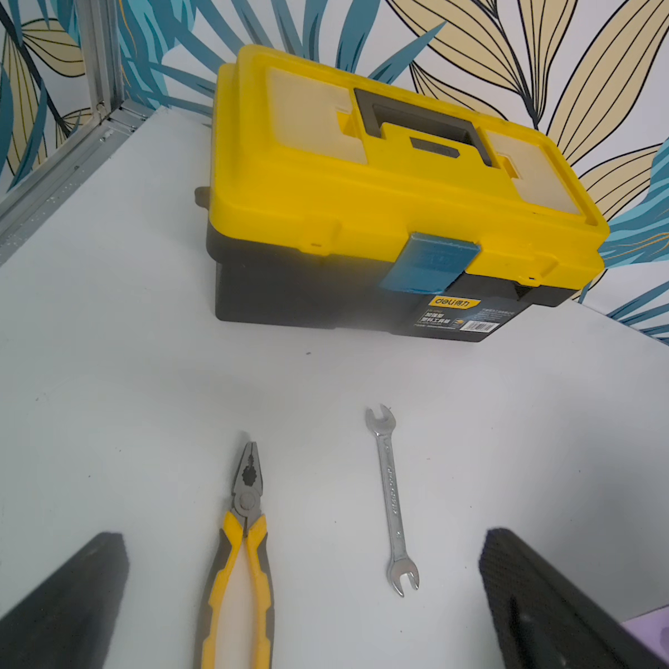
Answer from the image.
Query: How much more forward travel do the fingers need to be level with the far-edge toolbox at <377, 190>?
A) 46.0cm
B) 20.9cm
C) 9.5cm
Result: B) 20.9cm
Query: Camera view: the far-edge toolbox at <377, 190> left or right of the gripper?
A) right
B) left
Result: A) right
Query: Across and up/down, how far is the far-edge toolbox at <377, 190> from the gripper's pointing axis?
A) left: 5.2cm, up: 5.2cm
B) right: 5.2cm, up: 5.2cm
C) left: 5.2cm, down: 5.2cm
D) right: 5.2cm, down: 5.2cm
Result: B) right: 5.2cm, up: 5.2cm
